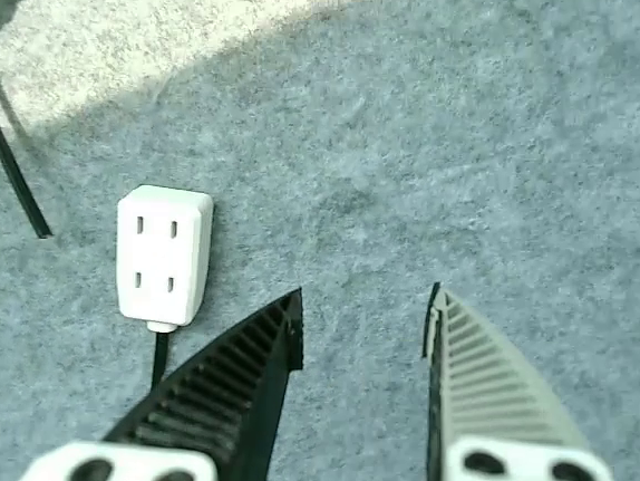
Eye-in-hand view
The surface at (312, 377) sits 219 mm from the camera.
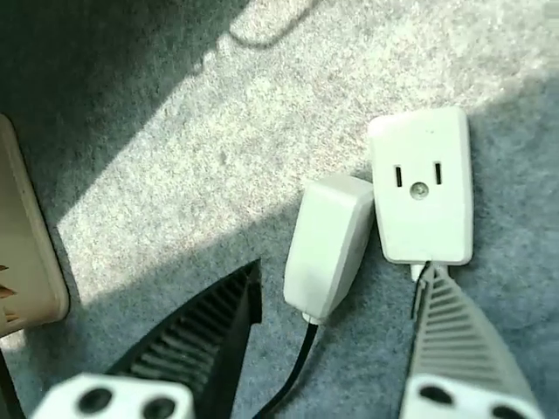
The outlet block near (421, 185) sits 127 mm from the camera.
